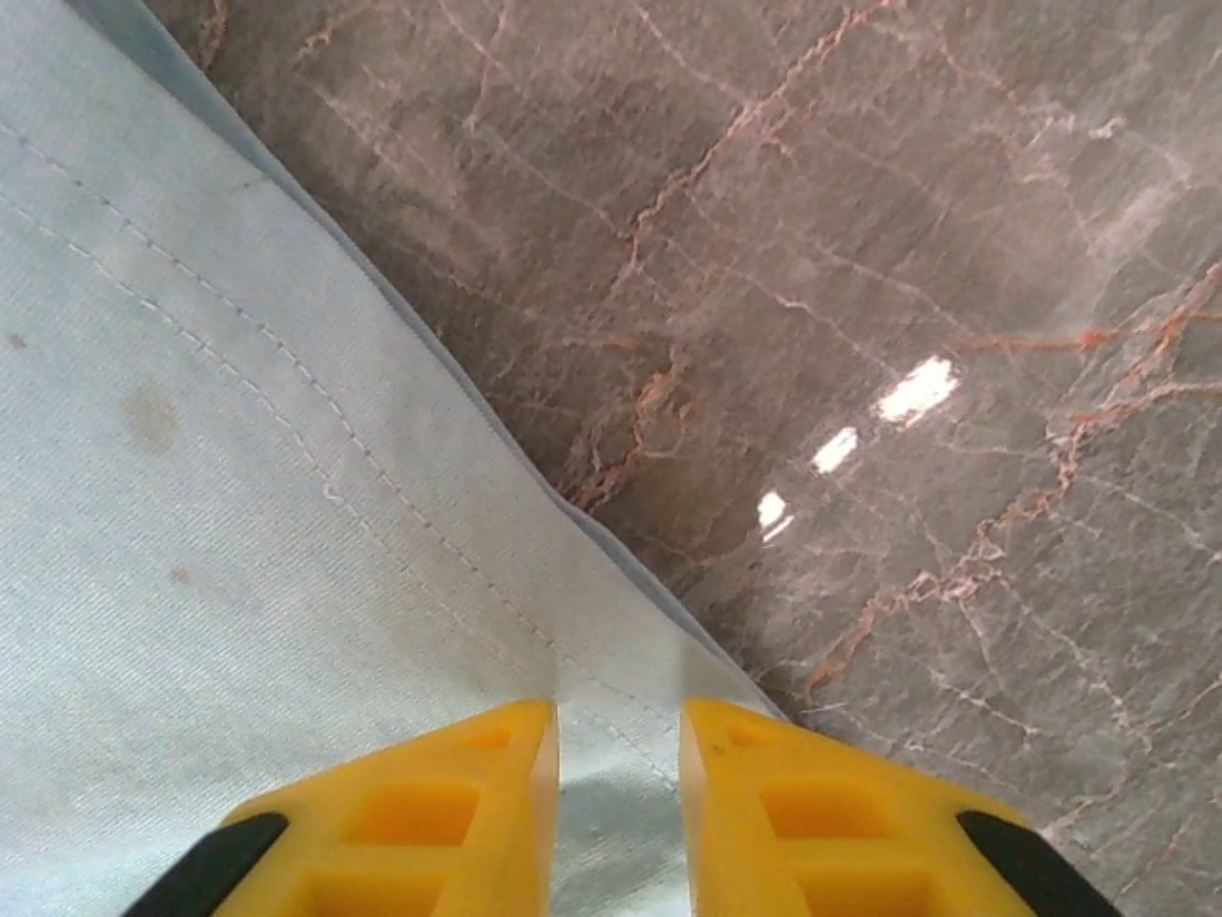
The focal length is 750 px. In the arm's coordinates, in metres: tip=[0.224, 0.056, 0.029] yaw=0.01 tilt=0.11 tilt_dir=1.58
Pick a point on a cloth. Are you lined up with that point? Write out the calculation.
Cloth: at (291, 558)
Going straight down, the gripper lands at: (621, 676)
Error right in the image ≈ -0.043 m
Error up in the image ≈ 0.019 m
Image right, in the arm's axes = (cos(yaw), sin(yaw)) = (cos(0.01), sin(0.01)) = (1.000, 0.010)
Image up, in the arm's axes = (-sin(yaw), cos(yaw)) = (-0.010, 1.000)
Move = error right × image right + error up × image up = -0.043 × (1.000, 0.010) + 0.019 × (-0.010, 1.000) = (-0.043, 0.019) m
New position = tip + move = (0.224, 0.056) + (-0.043, 0.019) = (0.181, 0.075) m
Length of the move = √((-0.043)² + 0.019²) = 0.047 m
Lined up (within 0.02 m)? 0.047 ≥ 0.02, so no
